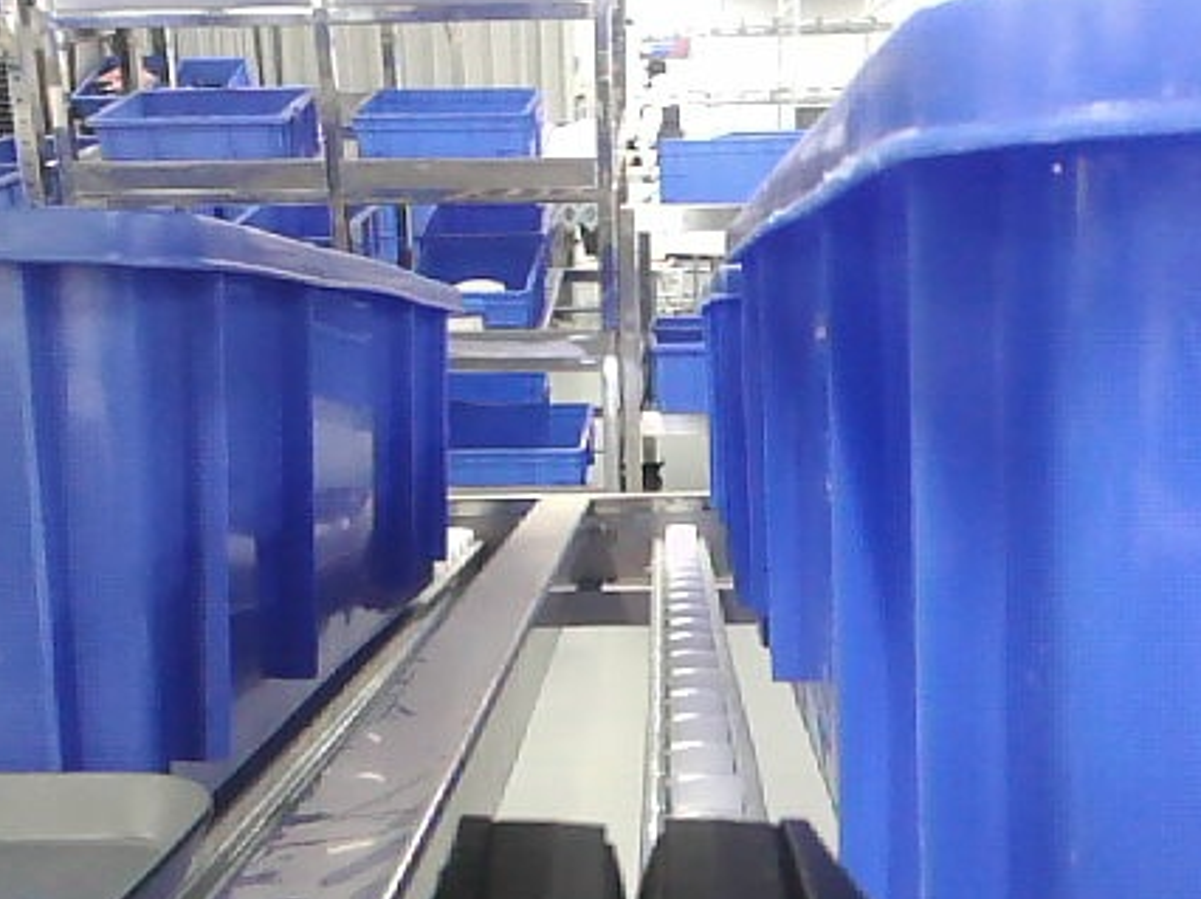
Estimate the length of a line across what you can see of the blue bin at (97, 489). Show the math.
Physical span ≈ 14.7 cm
Edges: (97, 212), (97, 767)
Span in pixels = 767 − 212 = 555 px
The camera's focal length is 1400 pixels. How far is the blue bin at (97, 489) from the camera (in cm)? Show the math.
Depth = focal length × physical span ÷ span in pixels = 1400 × 14.7 ÷ 555 = 37.1 cm
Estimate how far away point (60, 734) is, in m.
0.375
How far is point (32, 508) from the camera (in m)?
0.366
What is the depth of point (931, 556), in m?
0.196
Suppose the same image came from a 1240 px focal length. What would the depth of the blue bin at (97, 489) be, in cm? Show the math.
Depth = focal length × physical span ÷ span in pixels = 1240 × 14.7 ÷ 555 = 32.8 cm
